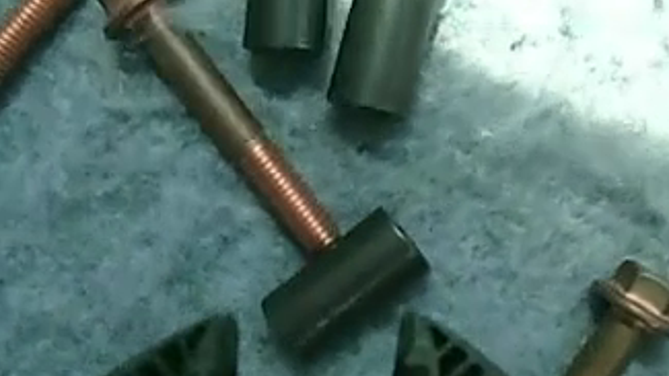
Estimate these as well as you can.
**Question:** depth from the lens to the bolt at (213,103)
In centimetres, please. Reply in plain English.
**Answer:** The bolt at (213,103) is at a depth of 20.2 centimetres.

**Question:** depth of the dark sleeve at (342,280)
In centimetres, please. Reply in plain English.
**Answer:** The dark sleeve at (342,280) is at a depth of 19.4 centimetres.

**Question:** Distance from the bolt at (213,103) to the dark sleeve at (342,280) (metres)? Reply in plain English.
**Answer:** From the dark sleeve at (342,280) to the bolt at (213,103) it is 0.048 metres.

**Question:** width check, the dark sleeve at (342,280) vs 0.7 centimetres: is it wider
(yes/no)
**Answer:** Yes

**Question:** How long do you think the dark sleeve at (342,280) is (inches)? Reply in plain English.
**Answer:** Taking its longest dimension, the dark sleeve at (342,280) measures about 1.4 inches.

